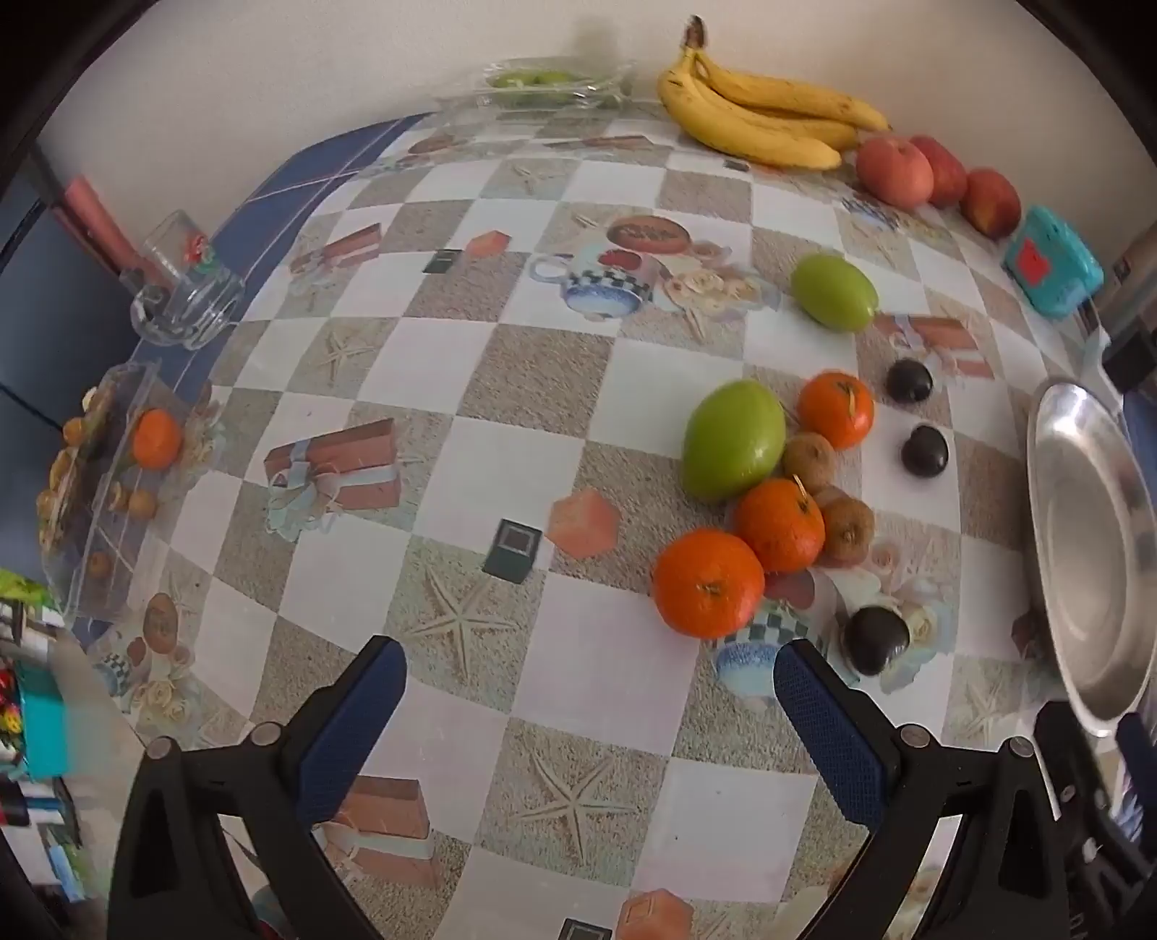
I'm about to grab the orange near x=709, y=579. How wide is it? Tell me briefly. The breadth of the orange near x=709, y=579 is about 3.9 cm.
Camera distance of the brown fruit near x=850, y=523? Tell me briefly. Along the camera's viewing axis, the brown fruit near x=850, y=523 is 15.4 cm out.
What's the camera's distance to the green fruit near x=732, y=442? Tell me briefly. The distance from the camera to the green fruit near x=732, y=442 is 15.9 cm.
